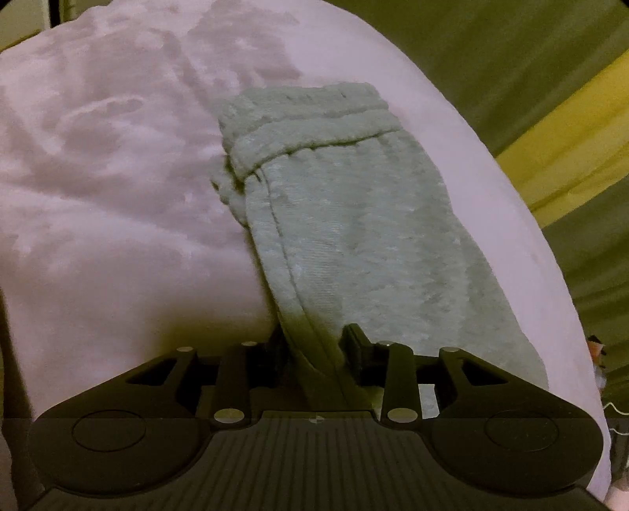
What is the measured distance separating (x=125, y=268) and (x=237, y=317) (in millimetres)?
72

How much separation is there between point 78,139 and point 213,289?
166mm

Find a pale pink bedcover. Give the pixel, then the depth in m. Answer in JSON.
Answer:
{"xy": [110, 197], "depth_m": 0.154}

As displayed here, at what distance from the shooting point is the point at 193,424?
5.4 cm

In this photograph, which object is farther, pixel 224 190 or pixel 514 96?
pixel 514 96

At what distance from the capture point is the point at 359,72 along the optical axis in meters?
0.321

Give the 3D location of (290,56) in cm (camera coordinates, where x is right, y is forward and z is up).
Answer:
(-2.9, 27.7, 23.4)

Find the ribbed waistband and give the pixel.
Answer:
(307,122)

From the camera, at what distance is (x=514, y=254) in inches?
13.02

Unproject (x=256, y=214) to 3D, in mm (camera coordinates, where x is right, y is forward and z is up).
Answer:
(-32, 152, 25)

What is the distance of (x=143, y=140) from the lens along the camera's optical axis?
0.584ft

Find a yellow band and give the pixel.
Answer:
(566, 130)

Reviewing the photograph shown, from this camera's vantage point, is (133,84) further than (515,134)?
No

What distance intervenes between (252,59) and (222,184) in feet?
0.576

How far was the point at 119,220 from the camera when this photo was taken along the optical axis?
0.152 metres

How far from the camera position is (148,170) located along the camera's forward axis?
0.171 metres

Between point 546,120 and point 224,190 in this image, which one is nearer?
point 224,190

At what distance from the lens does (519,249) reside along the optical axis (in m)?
0.345

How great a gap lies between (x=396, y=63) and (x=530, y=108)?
0.782m

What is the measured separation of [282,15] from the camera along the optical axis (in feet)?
1.047
